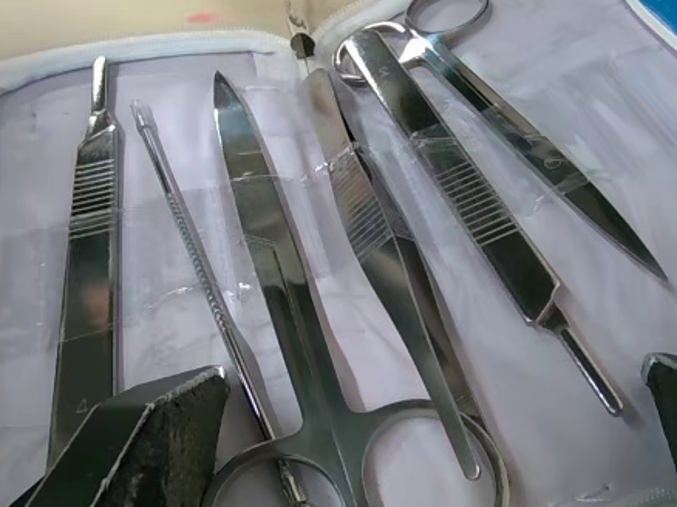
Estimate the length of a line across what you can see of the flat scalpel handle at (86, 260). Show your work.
Actual span ≈ 1.1 cm
Endpoints: (67, 259), (120, 264)
Span in the image = √((120 − 67)² + (264 − 259)²) = 53 px
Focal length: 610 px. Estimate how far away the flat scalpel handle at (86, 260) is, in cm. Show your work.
Distance from the camera = focal length × actual span / span in the image = 610 × 1.1 / 53 = 12.7 cm
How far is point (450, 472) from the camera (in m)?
0.093
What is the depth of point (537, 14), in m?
0.155
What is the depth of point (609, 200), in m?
0.116
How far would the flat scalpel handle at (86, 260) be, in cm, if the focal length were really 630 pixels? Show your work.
Distance from the camera = focal length × actual span / span in the image = 630 × 1.1 / 53 = 13.1 cm
